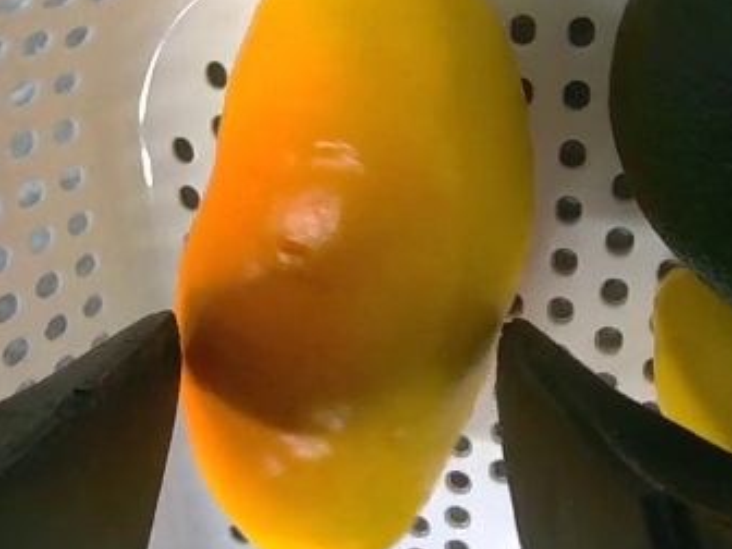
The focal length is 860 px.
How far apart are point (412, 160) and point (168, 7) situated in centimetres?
8.6

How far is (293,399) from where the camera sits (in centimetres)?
12.8

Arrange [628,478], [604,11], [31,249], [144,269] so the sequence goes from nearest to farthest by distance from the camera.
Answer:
[628,478], [604,11], [31,249], [144,269]

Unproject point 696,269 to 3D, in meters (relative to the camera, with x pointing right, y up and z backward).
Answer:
(0.047, 0.001, -0.121)

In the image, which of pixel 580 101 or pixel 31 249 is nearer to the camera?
pixel 580 101

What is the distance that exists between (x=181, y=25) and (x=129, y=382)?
0.088 m

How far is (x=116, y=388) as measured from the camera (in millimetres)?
113

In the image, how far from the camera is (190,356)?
13.8 centimetres

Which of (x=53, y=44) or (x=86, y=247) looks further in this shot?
(x=86, y=247)

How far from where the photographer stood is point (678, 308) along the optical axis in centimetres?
15.4

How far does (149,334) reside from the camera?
0.437 ft

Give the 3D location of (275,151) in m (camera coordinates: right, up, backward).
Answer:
(-0.012, 0.017, -0.115)

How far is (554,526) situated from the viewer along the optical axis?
0.329ft

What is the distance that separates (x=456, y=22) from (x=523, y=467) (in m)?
0.062

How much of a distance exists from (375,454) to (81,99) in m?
0.101

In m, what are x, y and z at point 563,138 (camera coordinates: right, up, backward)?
(0.038, 0.026, -0.165)

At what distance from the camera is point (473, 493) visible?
0.715 ft

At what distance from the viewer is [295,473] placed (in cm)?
13.3

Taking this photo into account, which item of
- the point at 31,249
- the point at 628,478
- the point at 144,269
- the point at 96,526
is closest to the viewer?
the point at 628,478

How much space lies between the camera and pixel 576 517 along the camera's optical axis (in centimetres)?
9.1

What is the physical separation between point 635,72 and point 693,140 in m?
0.012

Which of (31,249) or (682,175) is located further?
(31,249)

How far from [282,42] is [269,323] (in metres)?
0.039
